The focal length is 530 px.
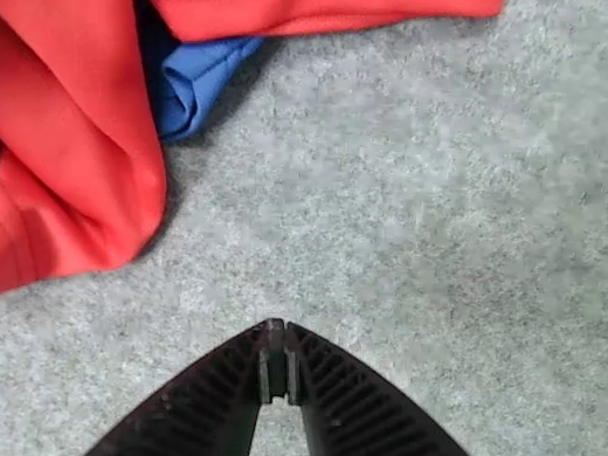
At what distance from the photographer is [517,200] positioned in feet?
0.589

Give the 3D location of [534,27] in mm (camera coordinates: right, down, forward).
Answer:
(73, -63, 171)

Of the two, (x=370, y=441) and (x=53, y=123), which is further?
(x=53, y=123)

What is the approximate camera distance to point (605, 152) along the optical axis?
0.176 meters

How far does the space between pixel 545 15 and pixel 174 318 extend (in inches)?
6.25

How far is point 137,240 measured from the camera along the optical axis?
176 mm

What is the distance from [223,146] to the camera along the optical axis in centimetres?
18.0

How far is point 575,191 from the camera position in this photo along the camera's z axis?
17.8 cm

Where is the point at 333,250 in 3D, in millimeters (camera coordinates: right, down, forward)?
(10, 8, 184)

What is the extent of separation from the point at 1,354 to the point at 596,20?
0.232 meters

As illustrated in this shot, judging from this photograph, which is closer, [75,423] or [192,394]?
[192,394]

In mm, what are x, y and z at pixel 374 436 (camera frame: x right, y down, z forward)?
(12, 36, 90)

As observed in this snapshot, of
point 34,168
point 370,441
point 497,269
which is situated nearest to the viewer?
point 370,441

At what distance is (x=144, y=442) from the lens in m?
0.088

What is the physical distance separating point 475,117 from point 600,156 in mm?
43

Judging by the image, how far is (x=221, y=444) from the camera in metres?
0.089

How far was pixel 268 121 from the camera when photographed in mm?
178

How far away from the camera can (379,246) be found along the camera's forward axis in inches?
7.22

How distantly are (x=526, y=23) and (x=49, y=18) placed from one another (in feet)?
0.456

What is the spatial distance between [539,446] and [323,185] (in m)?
0.123

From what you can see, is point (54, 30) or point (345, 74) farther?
point (345, 74)

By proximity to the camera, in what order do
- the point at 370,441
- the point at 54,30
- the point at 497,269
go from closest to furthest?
the point at 370,441, the point at 54,30, the point at 497,269

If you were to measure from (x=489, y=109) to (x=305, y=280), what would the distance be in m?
0.083
